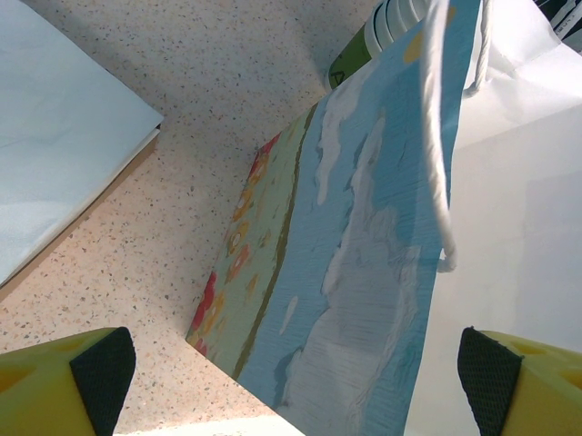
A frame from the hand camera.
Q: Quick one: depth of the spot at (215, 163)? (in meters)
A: 0.363 meters
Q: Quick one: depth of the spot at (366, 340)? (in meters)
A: 0.123 meters
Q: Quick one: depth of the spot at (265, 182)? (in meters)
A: 0.311 meters
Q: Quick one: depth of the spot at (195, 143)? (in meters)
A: 0.356 meters
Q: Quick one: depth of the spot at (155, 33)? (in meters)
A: 0.356 meters
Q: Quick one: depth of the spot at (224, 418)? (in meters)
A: 0.327 meters
